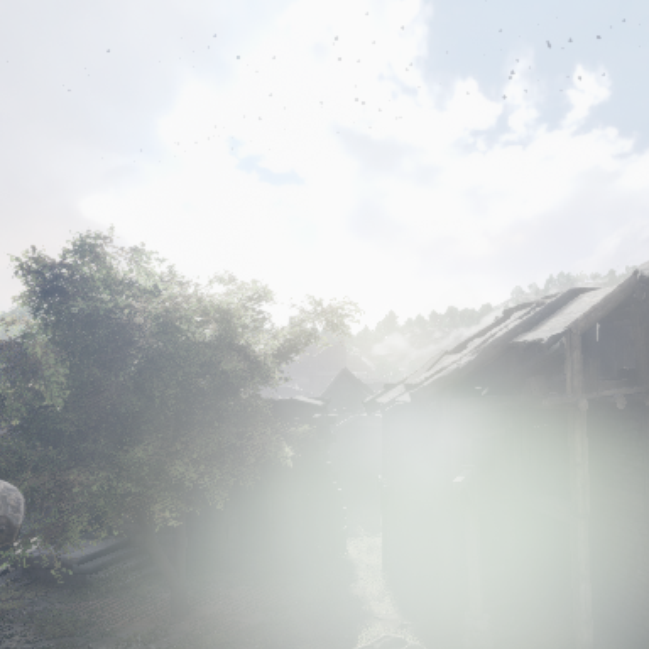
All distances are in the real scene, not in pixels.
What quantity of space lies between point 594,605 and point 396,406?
27.3 ft

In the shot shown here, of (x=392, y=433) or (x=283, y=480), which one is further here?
(x=283, y=480)

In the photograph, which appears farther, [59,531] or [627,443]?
[59,531]

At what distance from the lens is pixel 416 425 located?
15.9m

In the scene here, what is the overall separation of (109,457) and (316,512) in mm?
11026

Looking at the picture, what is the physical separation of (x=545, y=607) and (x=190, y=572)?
13367 mm

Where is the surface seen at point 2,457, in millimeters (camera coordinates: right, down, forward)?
(-7282, 3180, 13430)

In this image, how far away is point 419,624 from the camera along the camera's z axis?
46.0 feet

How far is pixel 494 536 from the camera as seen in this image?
18917 millimetres

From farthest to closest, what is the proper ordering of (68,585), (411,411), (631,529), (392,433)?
(68,585), (392,433), (411,411), (631,529)

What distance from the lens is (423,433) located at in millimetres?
15750

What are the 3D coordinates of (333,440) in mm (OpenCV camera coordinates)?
(507, 5280, 23851)

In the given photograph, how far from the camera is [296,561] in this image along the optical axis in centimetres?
2033

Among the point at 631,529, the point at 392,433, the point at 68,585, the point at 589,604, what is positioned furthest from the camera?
the point at 68,585

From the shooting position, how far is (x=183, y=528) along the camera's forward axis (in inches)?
667

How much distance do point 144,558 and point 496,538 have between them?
13678 mm

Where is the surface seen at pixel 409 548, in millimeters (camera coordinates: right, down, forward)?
(2633, 6928, 15738)

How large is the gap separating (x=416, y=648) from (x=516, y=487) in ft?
17.2

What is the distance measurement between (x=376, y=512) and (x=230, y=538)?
1199 centimetres

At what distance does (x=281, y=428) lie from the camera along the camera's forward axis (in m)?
19.8

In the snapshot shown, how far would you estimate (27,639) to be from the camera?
15413mm

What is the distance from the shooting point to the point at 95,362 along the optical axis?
43.1ft
